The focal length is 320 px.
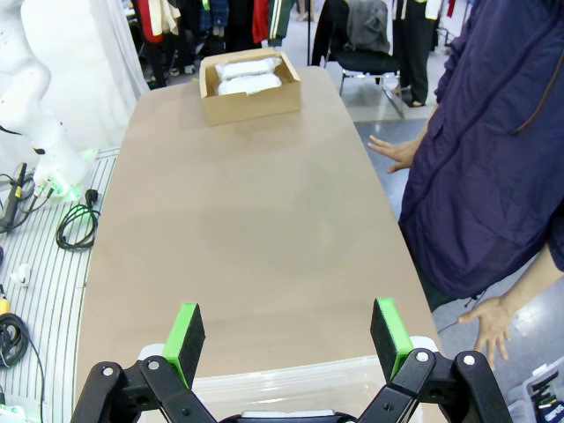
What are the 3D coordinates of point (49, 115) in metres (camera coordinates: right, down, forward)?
(-0.659, -0.290, 0.705)

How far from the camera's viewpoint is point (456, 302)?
1335 millimetres

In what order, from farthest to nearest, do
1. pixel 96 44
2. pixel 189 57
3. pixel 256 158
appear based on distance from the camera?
pixel 189 57 → pixel 96 44 → pixel 256 158

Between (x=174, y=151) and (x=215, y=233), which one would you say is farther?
(x=174, y=151)

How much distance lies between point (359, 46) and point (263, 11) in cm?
85.2

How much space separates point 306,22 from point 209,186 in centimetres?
360.5

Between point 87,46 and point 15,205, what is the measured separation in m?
1.112

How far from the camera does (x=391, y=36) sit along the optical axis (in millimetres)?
2181

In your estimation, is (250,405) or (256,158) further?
(256,158)

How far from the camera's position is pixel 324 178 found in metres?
0.646

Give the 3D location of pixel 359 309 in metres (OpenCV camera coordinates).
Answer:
(0.121, 0.144, 0.477)

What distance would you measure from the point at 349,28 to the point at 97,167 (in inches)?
78.28

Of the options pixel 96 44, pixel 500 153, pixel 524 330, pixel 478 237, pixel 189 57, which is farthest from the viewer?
pixel 189 57

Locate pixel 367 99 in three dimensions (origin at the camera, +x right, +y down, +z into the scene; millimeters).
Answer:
(675, -945, 2389)

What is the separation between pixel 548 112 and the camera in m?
0.321

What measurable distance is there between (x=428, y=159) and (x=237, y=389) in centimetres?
53.6

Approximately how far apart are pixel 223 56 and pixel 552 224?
923 millimetres

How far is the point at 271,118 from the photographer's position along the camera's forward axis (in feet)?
2.556

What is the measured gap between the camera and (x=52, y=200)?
828 mm

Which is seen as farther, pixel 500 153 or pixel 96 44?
pixel 96 44

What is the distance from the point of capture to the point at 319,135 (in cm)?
73.0

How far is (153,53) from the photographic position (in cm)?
182.9

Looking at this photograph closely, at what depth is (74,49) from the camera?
1362 millimetres
